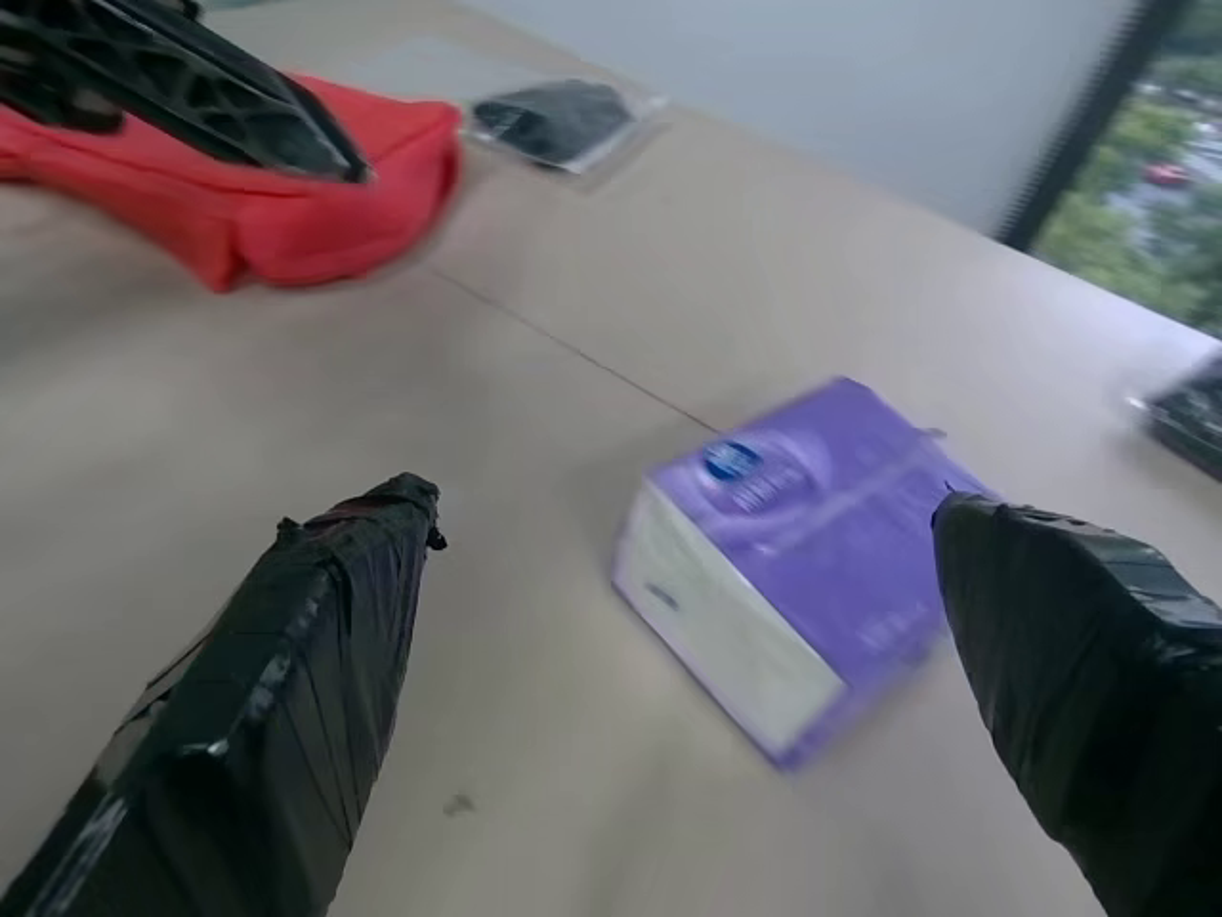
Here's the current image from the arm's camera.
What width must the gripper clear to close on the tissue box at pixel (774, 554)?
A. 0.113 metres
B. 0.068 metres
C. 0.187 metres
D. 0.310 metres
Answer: A. 0.113 metres
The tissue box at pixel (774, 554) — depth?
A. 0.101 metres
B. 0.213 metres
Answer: B. 0.213 metres
